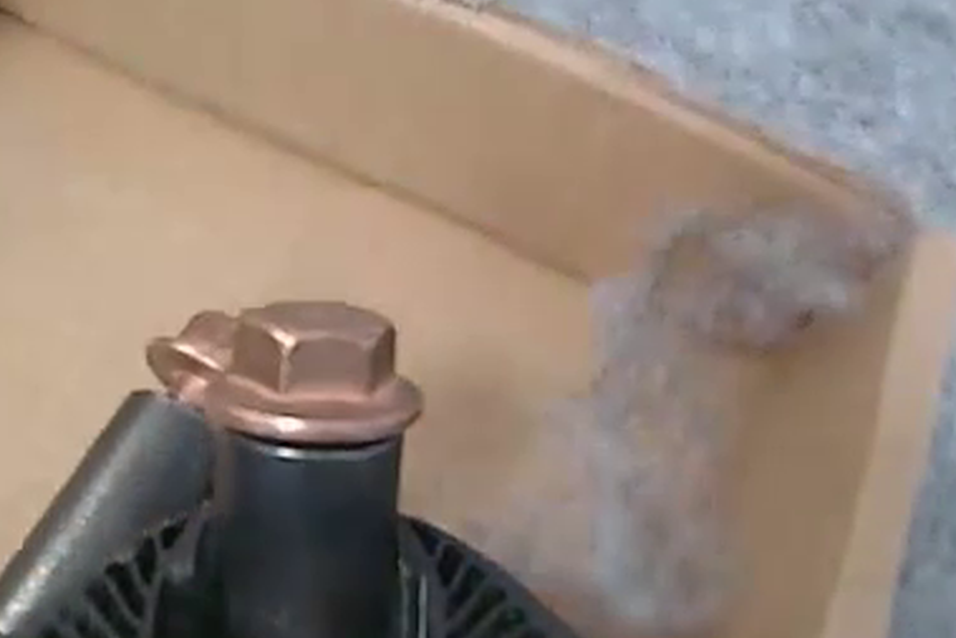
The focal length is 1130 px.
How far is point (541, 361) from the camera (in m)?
0.174
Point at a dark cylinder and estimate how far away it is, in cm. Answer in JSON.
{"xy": [303, 520], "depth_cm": 10.5}
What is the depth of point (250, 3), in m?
0.169
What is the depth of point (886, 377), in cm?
13.8
